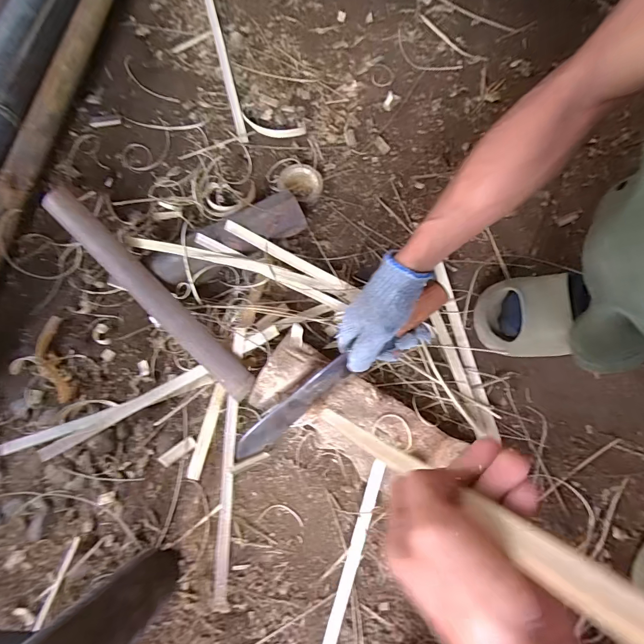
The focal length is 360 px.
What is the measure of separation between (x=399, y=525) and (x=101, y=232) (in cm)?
51.1

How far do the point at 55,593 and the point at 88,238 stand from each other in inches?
18.07

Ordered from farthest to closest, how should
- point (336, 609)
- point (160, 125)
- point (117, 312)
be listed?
point (160, 125) → point (117, 312) → point (336, 609)

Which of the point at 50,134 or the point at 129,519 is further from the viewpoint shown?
the point at 50,134

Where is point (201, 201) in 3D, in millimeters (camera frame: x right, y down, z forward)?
(-199, -199, 592)

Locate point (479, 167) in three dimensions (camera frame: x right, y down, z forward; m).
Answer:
(0.157, -0.153, 0.356)

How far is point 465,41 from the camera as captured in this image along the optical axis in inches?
25.67

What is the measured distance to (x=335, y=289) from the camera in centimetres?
53.9

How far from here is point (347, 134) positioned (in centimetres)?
63.2

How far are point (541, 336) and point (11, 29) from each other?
883 mm

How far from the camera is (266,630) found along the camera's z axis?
1.470ft

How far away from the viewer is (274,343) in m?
0.537

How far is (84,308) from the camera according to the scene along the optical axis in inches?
22.13

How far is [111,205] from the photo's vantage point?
603 millimetres

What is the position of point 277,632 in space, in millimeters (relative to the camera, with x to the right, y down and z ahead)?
(-55, 388, 447)

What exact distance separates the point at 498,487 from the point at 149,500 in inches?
17.98

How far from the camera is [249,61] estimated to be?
2.181ft

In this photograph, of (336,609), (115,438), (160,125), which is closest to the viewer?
(336,609)

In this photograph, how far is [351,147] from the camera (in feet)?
2.060

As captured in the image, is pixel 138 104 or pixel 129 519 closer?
pixel 129 519

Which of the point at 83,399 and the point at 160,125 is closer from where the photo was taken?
the point at 83,399

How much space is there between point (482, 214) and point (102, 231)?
19.28 inches

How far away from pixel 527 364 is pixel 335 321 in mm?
276
